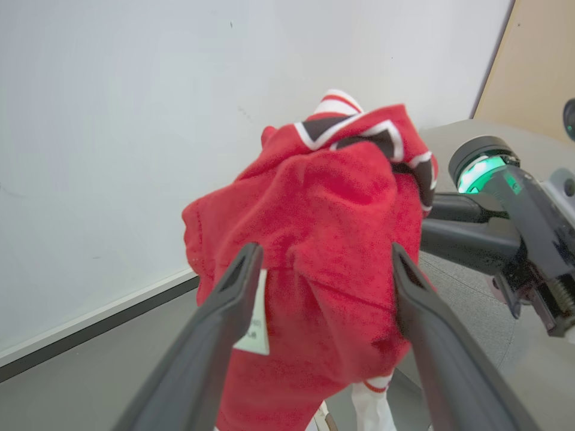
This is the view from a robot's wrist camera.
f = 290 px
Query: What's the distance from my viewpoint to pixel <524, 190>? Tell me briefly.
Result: Approximately 14.5 cm.
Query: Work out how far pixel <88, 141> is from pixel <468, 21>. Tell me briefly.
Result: roughly 135.7 cm
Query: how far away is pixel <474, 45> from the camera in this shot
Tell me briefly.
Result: Looks like 122.2 cm.
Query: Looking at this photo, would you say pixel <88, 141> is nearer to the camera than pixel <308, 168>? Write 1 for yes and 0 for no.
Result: 0
